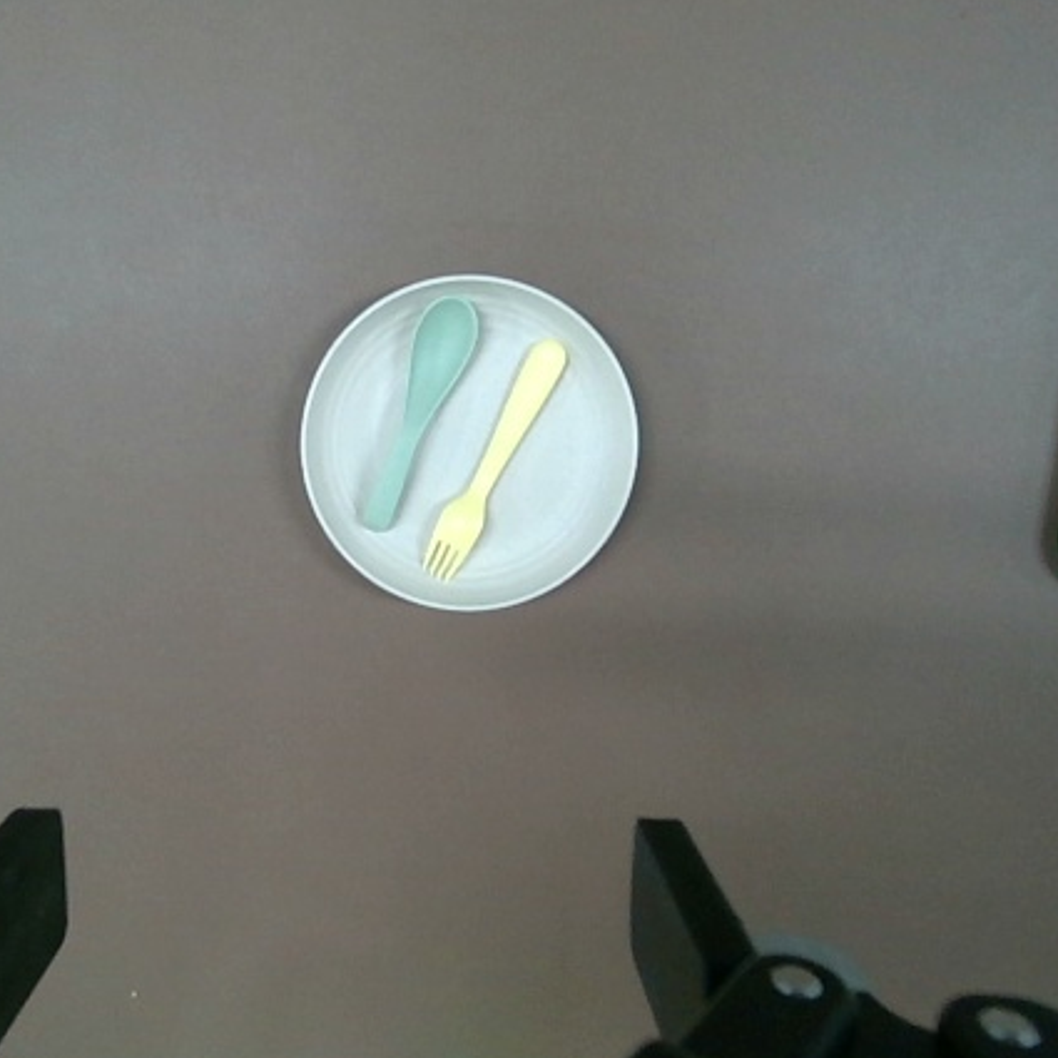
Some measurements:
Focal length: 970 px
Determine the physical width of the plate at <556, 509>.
7.9 inches

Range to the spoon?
22.5 inches

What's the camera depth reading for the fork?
23.3 inches

